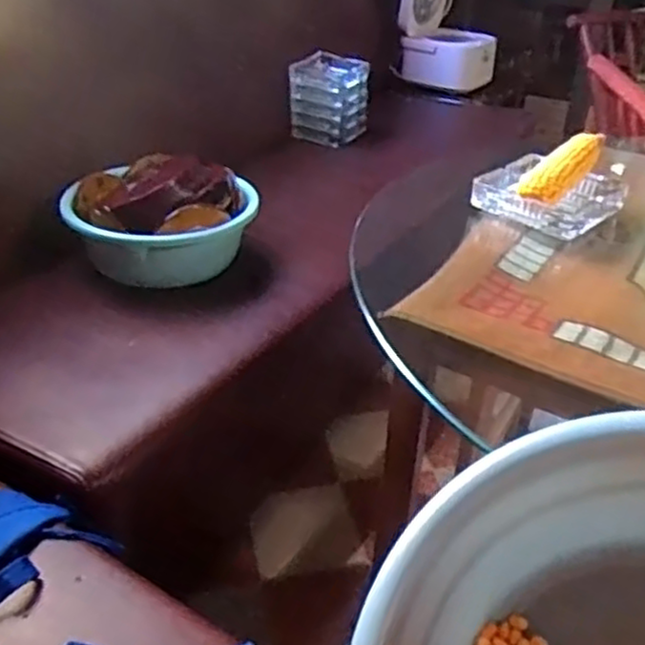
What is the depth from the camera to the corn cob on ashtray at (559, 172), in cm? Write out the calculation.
Opposite edges: (525, 198), (602, 134)
True size across the line of sight ≈ 12.9 cm
Size in the image = sqrt((602 - 525)^2 + (198 - 134)^2) = 100 px
Focal length ≈ 710 px
Distance = focal length * true size / size in the image = 710 * 12.9 / 100 = 91.6 cm
